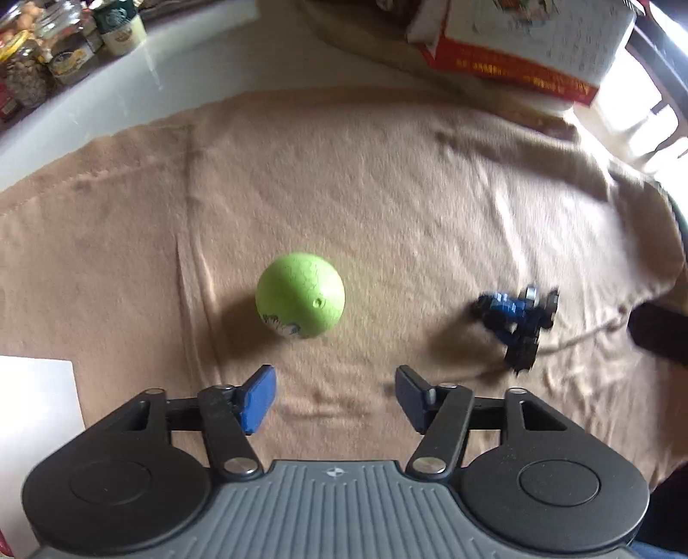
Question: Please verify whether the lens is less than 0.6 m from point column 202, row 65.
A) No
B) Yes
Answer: B

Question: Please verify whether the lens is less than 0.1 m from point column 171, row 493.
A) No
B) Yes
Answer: B

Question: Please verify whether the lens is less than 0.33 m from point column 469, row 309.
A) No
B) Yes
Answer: B

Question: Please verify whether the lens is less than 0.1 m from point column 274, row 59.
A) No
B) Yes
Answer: A

